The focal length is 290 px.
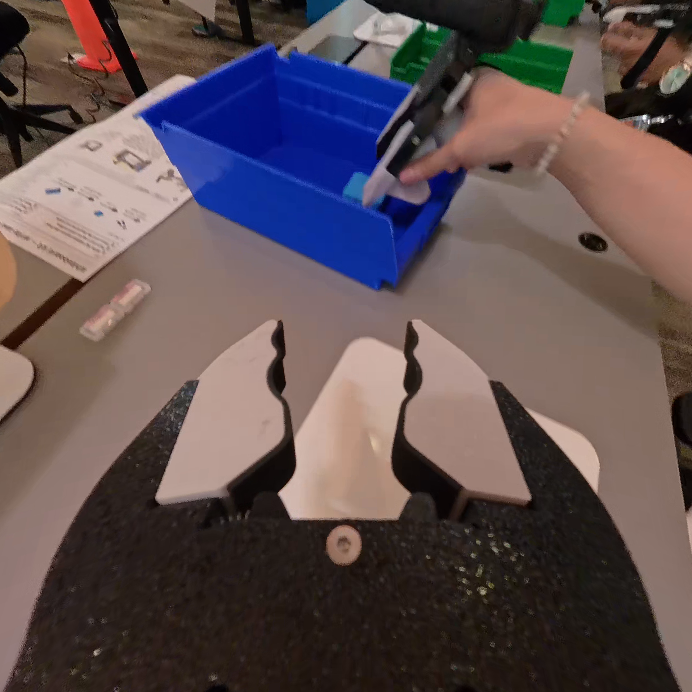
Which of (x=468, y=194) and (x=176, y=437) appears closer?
(x=176, y=437)

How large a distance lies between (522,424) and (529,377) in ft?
0.774

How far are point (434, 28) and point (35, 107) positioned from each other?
7.221ft

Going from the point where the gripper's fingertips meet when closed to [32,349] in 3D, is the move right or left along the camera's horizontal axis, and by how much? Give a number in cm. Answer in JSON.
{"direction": "left", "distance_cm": 29.4}

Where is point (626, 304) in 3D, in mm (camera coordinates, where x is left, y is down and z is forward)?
(-309, -46, 319)

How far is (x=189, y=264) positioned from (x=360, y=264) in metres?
0.195

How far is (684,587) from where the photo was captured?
0.663 feet

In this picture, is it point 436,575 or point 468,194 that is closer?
point 436,575

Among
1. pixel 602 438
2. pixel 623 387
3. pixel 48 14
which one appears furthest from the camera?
pixel 48 14

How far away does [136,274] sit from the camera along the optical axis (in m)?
0.319

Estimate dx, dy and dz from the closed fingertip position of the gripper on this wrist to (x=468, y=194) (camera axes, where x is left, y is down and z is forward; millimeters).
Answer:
(-171, -201, 261)

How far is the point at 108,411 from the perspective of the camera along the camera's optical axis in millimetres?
247

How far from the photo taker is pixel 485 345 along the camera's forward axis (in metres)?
0.290

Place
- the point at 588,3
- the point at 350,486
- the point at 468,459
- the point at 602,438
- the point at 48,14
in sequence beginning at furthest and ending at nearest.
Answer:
1. the point at 48,14
2. the point at 588,3
3. the point at 602,438
4. the point at 350,486
5. the point at 468,459

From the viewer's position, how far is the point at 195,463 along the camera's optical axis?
66 millimetres

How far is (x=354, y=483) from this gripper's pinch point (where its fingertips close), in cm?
14.5

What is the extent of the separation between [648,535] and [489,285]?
0.245 meters

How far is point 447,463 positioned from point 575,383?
28.2cm

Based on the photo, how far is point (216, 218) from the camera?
0.364m

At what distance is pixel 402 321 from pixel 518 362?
0.119 metres

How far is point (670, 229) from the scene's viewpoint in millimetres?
222

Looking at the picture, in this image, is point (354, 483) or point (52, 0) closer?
point (354, 483)

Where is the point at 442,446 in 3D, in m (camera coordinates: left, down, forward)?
(-0.023, 0.024, 0.070)

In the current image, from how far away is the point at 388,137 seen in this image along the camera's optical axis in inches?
13.02

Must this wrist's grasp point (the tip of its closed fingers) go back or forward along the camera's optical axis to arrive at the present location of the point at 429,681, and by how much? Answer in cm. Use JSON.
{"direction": "back", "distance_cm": 10.7}

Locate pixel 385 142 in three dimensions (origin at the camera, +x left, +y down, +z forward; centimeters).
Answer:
(-4.6, -23.6, 33.7)

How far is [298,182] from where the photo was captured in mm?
241
